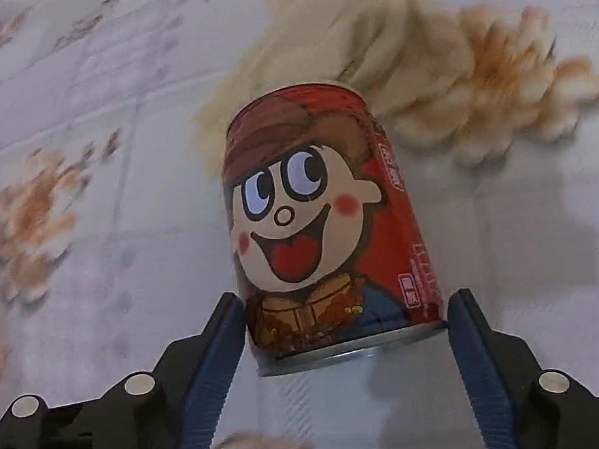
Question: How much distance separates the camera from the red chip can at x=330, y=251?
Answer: around 10 centimeters

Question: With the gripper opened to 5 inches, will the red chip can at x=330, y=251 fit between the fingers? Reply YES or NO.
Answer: YES

